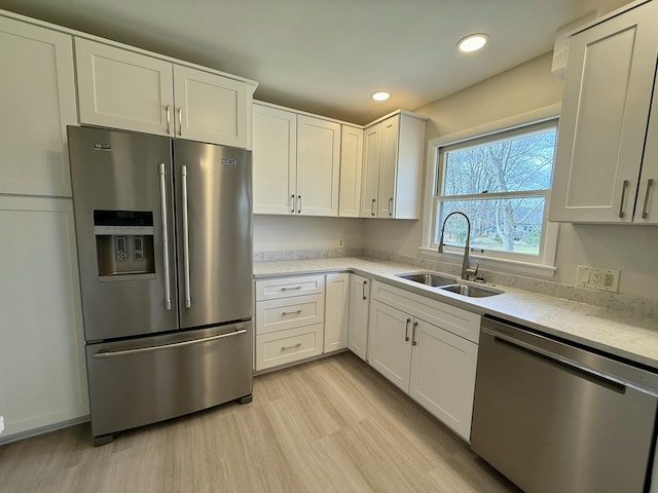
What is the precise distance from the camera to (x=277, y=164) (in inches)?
97.9

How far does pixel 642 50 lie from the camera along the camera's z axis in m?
1.17

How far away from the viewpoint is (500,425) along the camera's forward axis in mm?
1408

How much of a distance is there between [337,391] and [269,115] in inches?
95.9

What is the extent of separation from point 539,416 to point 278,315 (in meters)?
1.79

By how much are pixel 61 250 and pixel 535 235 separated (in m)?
3.04

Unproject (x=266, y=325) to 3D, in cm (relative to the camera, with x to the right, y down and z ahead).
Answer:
(-53, 67, 227)

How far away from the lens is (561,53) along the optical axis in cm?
154

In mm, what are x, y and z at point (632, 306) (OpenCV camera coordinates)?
(1625, 322, 1434)

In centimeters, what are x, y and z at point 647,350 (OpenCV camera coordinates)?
(119, 39, 100)

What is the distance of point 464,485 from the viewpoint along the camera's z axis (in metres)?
1.43

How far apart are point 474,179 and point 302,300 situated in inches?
71.8

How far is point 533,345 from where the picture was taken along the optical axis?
1262 millimetres

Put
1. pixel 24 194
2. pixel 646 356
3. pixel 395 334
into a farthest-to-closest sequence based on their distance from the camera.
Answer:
pixel 395 334 > pixel 24 194 > pixel 646 356

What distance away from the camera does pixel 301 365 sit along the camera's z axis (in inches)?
101

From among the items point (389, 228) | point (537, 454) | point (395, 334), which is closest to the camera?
point (537, 454)

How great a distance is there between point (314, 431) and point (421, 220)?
2012 millimetres

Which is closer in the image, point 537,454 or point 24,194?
point 537,454

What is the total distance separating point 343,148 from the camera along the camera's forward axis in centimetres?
284

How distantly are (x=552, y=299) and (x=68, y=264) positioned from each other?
9.74ft

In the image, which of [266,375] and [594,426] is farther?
[266,375]

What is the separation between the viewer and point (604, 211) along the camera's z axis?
130 cm

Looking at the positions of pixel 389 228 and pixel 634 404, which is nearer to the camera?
pixel 634 404
